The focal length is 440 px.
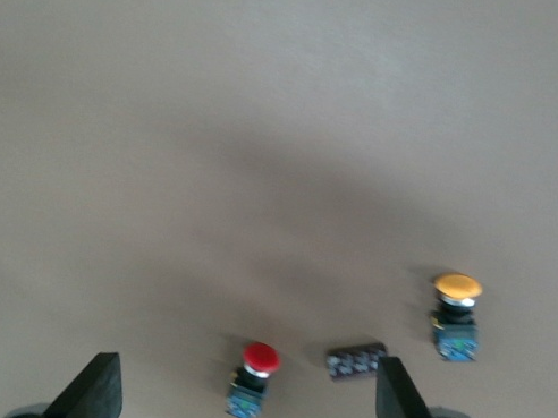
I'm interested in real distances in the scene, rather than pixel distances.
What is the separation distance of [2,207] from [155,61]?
0.24m

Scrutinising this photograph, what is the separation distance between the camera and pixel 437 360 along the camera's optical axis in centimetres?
45.6

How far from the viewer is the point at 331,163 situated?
0.42 metres

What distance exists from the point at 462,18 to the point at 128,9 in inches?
11.97

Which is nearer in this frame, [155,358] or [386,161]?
[386,161]

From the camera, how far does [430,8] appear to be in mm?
381

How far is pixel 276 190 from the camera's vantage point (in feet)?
1.43

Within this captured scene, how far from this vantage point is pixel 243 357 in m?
0.48

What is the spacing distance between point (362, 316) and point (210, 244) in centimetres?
17.4

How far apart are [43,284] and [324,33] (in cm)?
40.3

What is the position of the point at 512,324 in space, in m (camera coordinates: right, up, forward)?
(0.235, -0.117, 0.438)

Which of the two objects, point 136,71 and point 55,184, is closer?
point 136,71

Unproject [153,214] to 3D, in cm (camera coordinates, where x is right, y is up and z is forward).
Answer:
(-13.0, -0.6, 45.6)

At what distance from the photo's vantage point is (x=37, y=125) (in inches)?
17.63

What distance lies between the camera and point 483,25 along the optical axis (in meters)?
0.38

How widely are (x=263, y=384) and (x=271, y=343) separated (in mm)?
42

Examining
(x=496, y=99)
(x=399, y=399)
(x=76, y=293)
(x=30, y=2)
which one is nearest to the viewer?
(x=399, y=399)

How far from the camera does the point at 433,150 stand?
40.8 centimetres

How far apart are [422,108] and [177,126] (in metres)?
0.23

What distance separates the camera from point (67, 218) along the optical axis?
0.47 m

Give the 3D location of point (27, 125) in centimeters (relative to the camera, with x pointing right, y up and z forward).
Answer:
(-25.8, 8.6, 44.9)

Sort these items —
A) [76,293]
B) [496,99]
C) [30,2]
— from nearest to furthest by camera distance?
[496,99] → [30,2] → [76,293]

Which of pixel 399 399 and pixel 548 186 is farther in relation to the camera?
pixel 548 186
